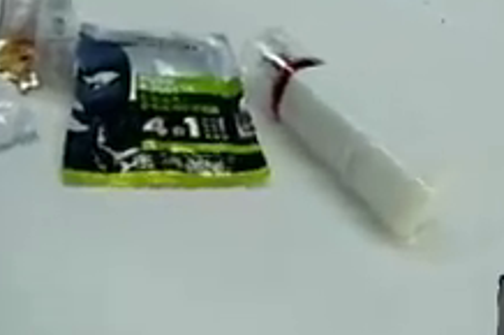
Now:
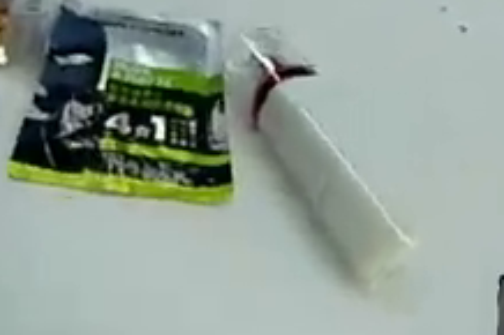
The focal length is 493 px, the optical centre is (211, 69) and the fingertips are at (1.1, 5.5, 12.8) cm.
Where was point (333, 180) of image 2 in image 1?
[357, 151]
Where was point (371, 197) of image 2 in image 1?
[394, 160]
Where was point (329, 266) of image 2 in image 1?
[364, 228]
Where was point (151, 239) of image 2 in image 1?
[200, 225]
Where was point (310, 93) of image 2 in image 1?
[323, 80]
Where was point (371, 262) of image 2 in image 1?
[404, 219]
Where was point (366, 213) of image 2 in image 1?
[391, 175]
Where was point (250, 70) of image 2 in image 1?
[264, 70]
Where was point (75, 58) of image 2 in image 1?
[101, 76]
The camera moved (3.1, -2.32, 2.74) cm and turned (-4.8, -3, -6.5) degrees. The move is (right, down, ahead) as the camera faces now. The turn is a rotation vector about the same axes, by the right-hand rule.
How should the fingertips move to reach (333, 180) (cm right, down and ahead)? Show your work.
Same point in image 1: (357, 151)
Lens distortion: small
With the camera's turn undone = (357, 151) rotated by (4.8, 3, 6.5) degrees = (376, 128)
Parallax in y = 128 - 180 = -52 px
Pixels from centre = 128 - 69 = 59 px
Depth = (focal length * move down - pixels from centre * move ahead) / parallax = (493 * (-2.32) - 59 * 2.74) / (-52) = (-1143.76 - 161.66) / (-52) = -1305.42 / (-52) = 25.1 cm
Right of the camera ≈ 6.4 cm
Down from the camera ≈ 5.8 cm
Offset = (right, down, depth) - fingertips = (6.4, 5.8, 25.1) - (1.1, 5.5, 12.8) = (5.3, 0.3, 12.3) cm
Would closing now pinch that exact spot? no
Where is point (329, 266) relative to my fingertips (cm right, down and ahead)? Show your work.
Same point in image 1: (364, 228)
Lens distortion: large, but it mostly cancels out here
With the camera's turn undone = (364, 228) rotated by (4.8, 3, 6.5) degrees = (372, 203)
Parallax in y = 203 - 266 = -63 px
Pixels from centre = 203 - 69 = 134 px
Depth = (focal length * move down - pixels from centre * move ahead) / parallax = (493 * (-2.32) - 134 * 2.74) / (-63) = (-1143.76 - 367.16) / (-63) = -1510.92 / (-63) = 24.0 cm
Right of the camera ≈ 6.2 cm
Down from the camera ≈ 10.4 cm
Offset = (right, down, depth) - fingertips = (6.2, 10.4, 24.0) - (1.1, 5.5, 12.8) = (5.1, 4.9, 11.2) cm
Would closing now pinch that exact spot? no
